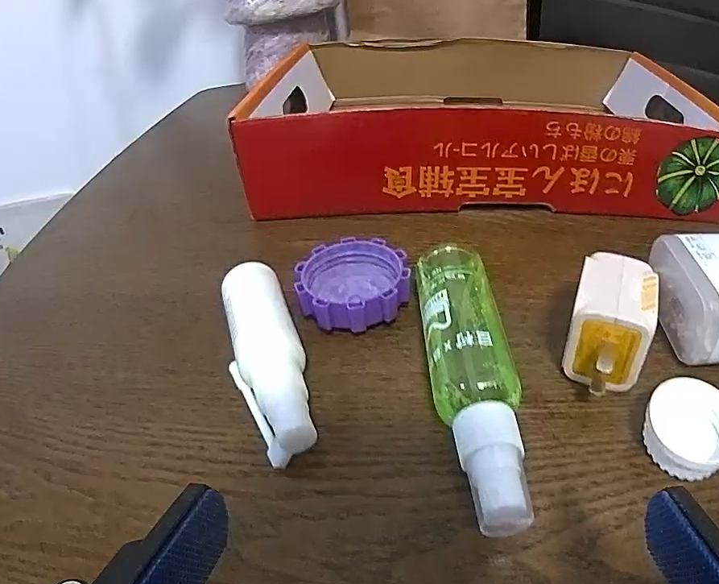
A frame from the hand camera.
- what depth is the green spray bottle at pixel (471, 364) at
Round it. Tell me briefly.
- 0.17m, roughly.
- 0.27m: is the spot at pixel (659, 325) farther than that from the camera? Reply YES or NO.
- NO.
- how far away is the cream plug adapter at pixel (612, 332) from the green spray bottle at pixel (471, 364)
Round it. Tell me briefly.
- 0.06m
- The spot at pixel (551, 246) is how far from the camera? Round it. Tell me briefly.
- Maybe 0.26m.
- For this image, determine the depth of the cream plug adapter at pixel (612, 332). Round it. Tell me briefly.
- Approximately 0.17m.
